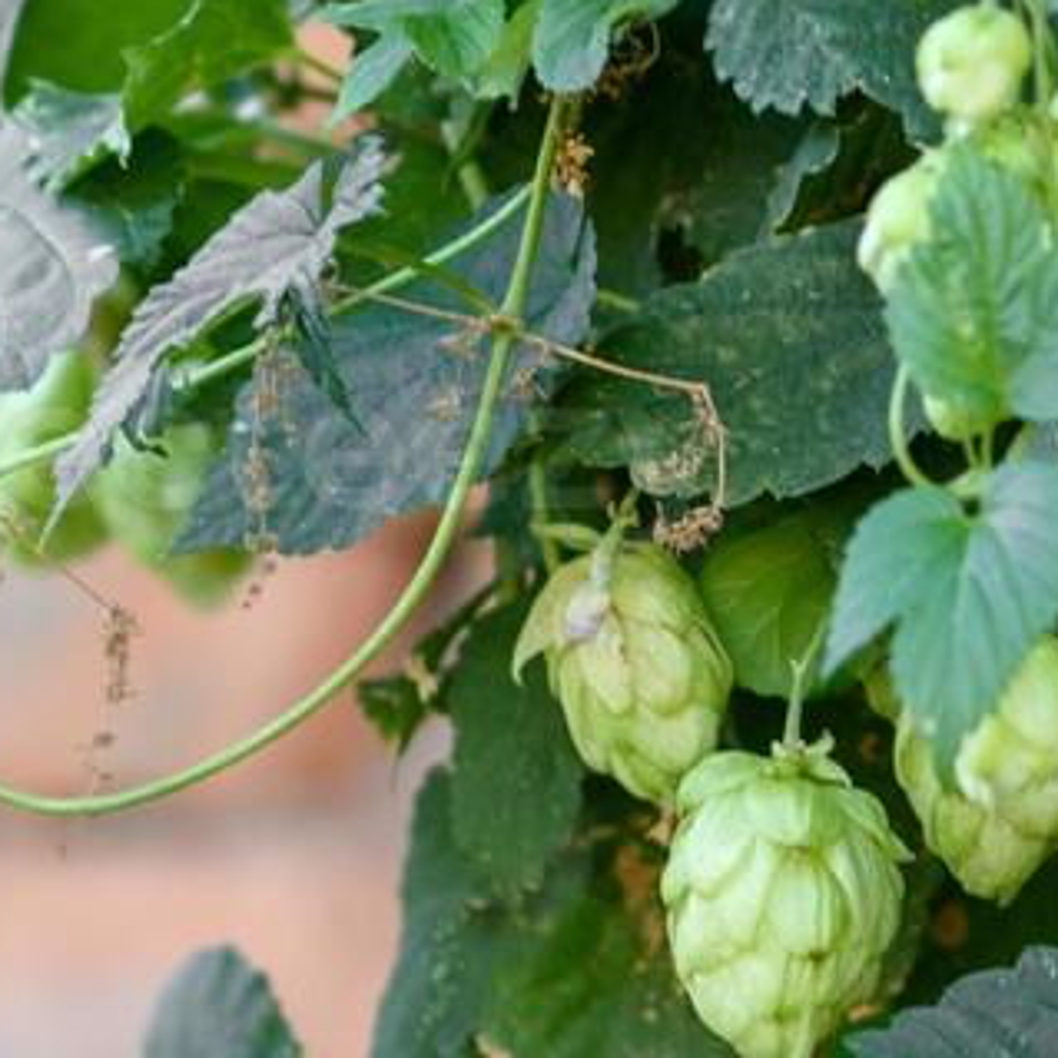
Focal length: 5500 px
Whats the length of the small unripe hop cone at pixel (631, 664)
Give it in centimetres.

3

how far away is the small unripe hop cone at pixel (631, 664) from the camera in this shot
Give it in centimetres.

58

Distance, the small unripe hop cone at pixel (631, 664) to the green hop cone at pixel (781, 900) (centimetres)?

3

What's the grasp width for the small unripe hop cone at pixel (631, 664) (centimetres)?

2

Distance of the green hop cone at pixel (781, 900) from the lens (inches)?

22

